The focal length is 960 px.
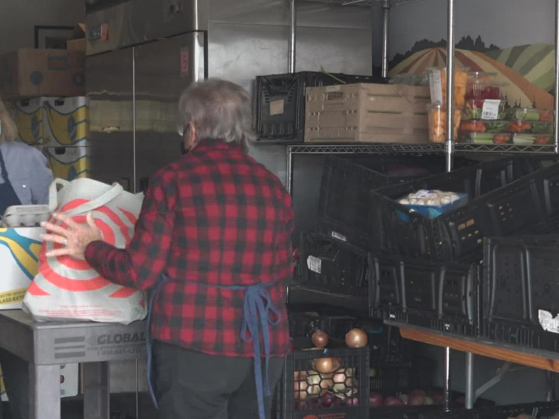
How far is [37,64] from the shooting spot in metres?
6.13

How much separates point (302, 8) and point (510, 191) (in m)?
1.76

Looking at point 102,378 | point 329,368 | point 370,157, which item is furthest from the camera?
point 370,157

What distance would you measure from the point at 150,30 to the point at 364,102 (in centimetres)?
148

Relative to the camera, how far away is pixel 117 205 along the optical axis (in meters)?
2.82

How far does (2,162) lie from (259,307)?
1.44 metres

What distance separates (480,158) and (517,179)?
951mm

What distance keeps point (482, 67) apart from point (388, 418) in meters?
1.84

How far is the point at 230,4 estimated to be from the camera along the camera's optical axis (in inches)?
180

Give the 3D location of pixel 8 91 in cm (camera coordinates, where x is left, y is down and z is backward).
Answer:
(181, -79, -635)

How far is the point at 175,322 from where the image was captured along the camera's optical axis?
2559 mm

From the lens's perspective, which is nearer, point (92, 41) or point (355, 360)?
point (355, 360)

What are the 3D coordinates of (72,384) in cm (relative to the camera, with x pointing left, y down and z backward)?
(114, 96, -525)

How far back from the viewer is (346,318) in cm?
426

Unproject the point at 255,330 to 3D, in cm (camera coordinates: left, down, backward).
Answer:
(7, 33, -262)

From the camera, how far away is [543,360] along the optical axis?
321cm

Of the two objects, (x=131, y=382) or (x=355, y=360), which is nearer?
(x=355, y=360)

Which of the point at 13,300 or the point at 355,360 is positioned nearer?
the point at 13,300

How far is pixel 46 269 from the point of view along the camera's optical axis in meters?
2.65

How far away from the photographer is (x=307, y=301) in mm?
4944

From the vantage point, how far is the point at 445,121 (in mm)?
3952

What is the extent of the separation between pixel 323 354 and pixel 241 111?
149cm

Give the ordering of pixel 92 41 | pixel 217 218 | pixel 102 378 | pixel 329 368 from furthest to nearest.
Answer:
pixel 92 41 → pixel 329 368 → pixel 102 378 → pixel 217 218
